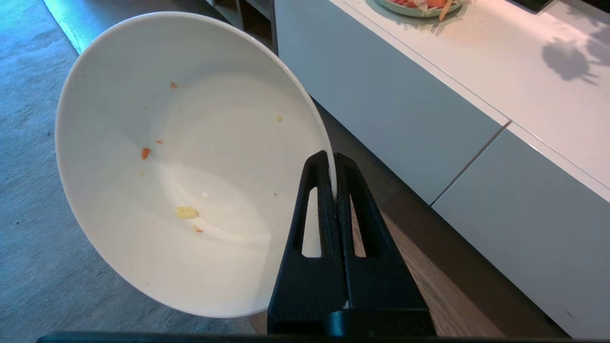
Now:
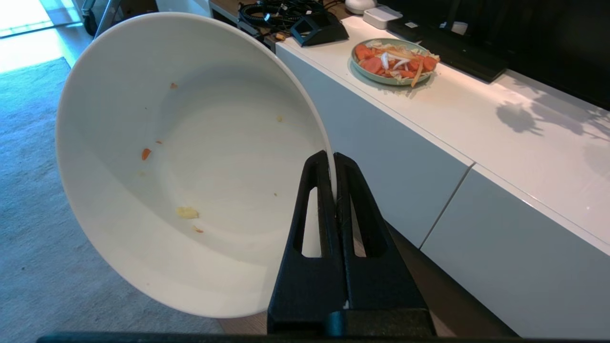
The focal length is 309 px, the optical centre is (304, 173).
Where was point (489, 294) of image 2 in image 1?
[502, 257]
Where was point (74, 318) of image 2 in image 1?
[76, 273]
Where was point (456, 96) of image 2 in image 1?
[493, 32]
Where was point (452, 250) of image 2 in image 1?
[468, 211]
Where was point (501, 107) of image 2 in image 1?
[549, 46]
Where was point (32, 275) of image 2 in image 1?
[28, 229]
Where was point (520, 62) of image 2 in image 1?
out of view
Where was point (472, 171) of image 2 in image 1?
[505, 132]
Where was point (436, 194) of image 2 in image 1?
[457, 153]
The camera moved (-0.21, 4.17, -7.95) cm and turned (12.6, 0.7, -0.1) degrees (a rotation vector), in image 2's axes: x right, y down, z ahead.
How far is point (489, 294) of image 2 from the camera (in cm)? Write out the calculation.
In image 1: (502, 257)
Lens distortion: small
Corrected for the turn = (502, 257) rotated by (-12.6, -0.7, 0.1) degrees = (514, 335)
Shift in y = 335 - 294 = 41 px
Pixels from centre = 335 - 173 = 162 px
Depth = (focal length * move down - pixels from centre * move ahead) / shift = (309 * 4.17 - 162 * (-7.95)) / 41 = (1288.53 - (-1287.9)) / 41 = 2576.43 / 41 = 62.8 cm
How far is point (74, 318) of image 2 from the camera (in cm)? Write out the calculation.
In image 1: (76, 273)
Lens distortion: small
Corrected for the turn = (76, 273) rotated by (-12.6, -0.7, 0.1) degrees = (45, 356)
Shift in y = 356 - 318 = 38 px
Pixels from centre = 356 - 173 = 183 px
Depth = (focal length * move down - pixels from centre * move ahead) / shift = (309 * 4.17 - 183 * (-7.95)) / 38 = (1288.53 - (-1454.85)) / 38 = 2743.38 / 38 = 72.2 cm
